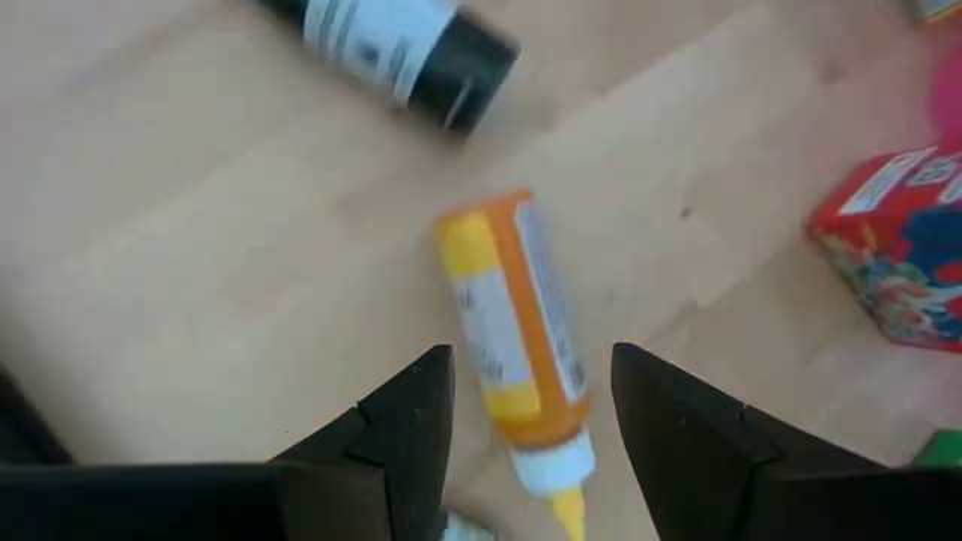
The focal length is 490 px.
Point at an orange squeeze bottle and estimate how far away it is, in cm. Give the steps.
Location: (516, 338)
Opposite edges: (480, 386), (579, 356)
Span in the image = √((579 − 480)² + (386 − 356)²) = 103 px
Physical span ≈ 3.2 cm
Distance = focal length × physical span ÷ span in the image = 490 × 3.2 ÷ 103 = 15.2 cm
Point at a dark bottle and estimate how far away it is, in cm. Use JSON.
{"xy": [394, 42], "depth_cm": 13.4}
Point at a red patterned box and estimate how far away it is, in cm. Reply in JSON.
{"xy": [899, 245], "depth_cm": 16.5}
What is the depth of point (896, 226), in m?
0.161
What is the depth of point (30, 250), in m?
0.144
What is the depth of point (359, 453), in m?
0.061
